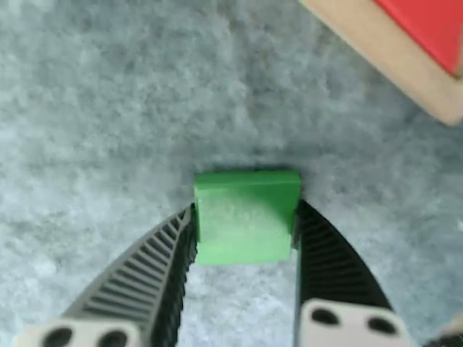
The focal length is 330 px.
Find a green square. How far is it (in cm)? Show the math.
Position in the image: (247, 215)
Opposite edges: (197, 217), (295, 216)
Span in the image = √((295 - 197)² + (217 - 216)²) = 98 px
Physical span ≈ 3.5 cm
Distance = focal length · physical span / span in the image = 330 · 3.5 / 98 = 11.8 cm
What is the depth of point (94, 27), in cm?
9.3
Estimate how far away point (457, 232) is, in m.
0.136
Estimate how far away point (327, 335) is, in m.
0.068
